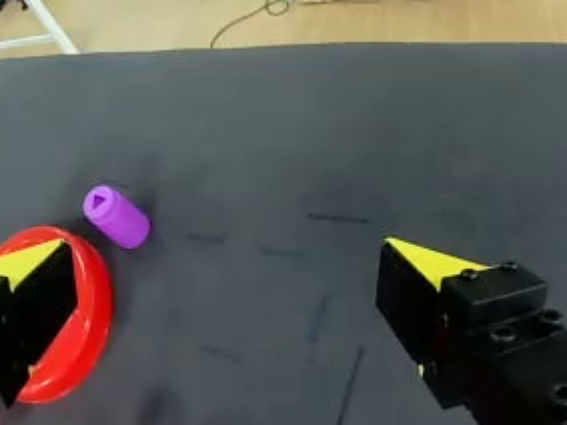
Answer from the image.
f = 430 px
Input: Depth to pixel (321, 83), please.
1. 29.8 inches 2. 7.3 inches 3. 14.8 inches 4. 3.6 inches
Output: 3
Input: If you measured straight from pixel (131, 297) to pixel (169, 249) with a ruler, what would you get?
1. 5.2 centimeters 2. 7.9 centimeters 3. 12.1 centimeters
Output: 1
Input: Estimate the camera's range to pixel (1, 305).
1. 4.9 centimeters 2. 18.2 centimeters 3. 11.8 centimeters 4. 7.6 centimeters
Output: 4
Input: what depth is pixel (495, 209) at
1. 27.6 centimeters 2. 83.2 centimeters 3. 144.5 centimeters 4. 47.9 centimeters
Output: 1
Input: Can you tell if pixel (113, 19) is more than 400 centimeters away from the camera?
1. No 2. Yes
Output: 1
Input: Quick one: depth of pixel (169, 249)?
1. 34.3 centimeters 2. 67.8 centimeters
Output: 1
